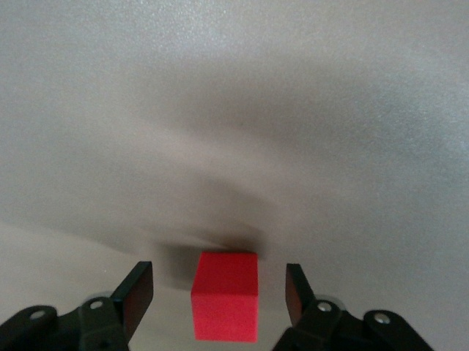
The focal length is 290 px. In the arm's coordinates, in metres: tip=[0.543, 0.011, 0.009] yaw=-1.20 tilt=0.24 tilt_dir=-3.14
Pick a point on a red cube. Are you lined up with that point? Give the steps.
Red cube: at (226, 295)
Spot straight below the gripper: (218, 285)
Error right in the picture ~ 0.009 m
Error up in the picture ~ 0.017 m (as if seen from straight overhead; perspective puts the point's pixel below the landing spot)
Picture right, in the arm's axes = (cos(yaw), sin(yaw)) = (cos(-1.20), sin(-1.20)) = (0.362, -0.932)
Picture up, in the arm's axes = (-sin(yaw), cos(yaw)) = (0.932, 0.362)
Move = error right * picture right + error up * picture up = 0.009 * (0.362, -0.932) + 0.017 * (0.932, 0.362) = (0.019, -0.002) m
Goal = tip + move = (0.543, 0.011) + (0.019, -0.002) = (0.562, 0.009) m
Distance to move = sqrt(0.019**2 + (-0.002)**2) = 0.019 m
Lined up (within 0.02 m)? 0.019 < 0.02, so yes
